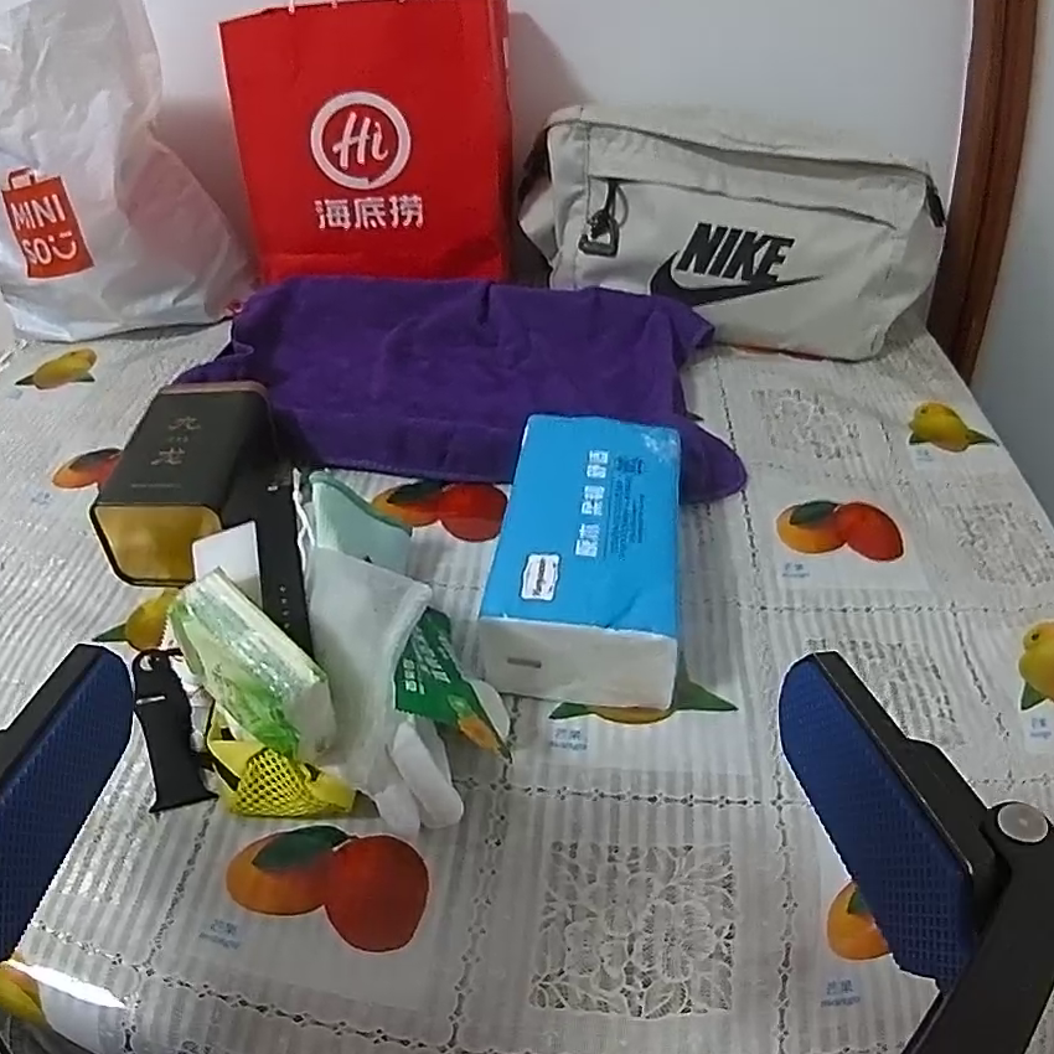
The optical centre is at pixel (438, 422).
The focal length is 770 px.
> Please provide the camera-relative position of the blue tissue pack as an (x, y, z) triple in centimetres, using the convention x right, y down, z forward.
[5.0, 7.8, 31.4]
